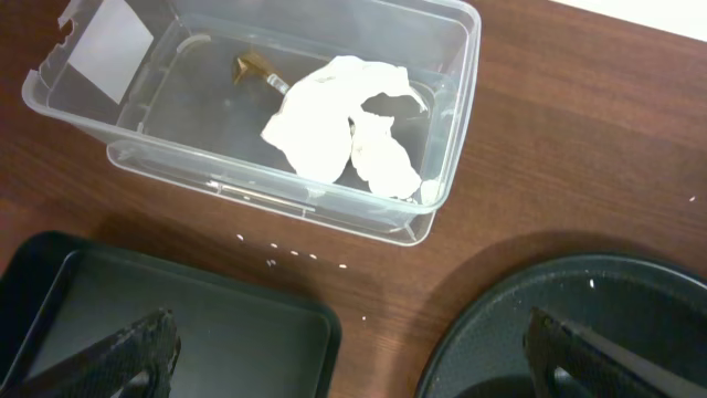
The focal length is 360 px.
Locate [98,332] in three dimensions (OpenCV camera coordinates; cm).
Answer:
(-22.1, 11.4, 30.7)

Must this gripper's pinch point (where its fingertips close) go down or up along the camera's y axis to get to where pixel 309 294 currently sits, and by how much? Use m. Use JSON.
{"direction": "down", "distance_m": 0.052}

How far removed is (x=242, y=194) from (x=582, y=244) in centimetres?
33.3

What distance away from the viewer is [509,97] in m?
0.392

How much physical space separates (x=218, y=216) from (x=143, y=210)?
73 millimetres

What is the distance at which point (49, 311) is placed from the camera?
31.1 cm

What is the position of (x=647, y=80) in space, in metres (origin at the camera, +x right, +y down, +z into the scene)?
(0.335, -0.136, 0.404)

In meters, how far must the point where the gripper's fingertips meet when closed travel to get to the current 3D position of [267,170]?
0.171

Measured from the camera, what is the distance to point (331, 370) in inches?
11.98

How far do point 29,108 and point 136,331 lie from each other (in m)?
0.432

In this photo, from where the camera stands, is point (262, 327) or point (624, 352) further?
point (262, 327)

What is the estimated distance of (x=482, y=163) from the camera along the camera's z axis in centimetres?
36.8

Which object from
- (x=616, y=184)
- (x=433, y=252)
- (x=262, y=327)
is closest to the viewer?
(x=262, y=327)

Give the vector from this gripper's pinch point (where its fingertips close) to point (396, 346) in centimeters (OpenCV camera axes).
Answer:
(3.8, 9.4, 21.8)

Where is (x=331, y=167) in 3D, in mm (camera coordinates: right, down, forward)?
(-20, -30, 331)

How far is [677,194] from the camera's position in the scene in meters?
0.364

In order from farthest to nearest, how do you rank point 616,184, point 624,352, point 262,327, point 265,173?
1. point 616,184
2. point 262,327
3. point 265,173
4. point 624,352

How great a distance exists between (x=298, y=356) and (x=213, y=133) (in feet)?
0.763

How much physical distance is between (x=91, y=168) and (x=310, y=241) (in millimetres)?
232

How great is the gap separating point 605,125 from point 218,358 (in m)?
0.452

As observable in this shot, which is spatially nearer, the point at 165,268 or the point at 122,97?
the point at 165,268

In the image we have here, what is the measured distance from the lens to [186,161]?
0.310 meters

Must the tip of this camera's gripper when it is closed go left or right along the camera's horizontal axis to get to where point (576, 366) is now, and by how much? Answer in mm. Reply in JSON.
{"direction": "right", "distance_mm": 47}

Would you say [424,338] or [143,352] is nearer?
[143,352]

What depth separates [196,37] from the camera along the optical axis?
401mm

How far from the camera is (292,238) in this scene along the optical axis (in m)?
0.339

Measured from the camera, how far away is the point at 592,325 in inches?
12.60
